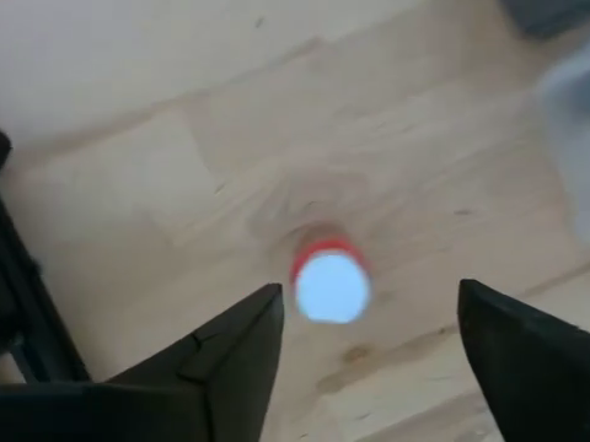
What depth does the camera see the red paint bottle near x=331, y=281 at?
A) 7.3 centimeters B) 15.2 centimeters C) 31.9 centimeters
B

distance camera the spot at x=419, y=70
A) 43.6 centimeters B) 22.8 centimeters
B

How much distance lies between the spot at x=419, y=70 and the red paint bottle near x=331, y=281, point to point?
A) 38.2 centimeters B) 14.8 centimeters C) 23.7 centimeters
B

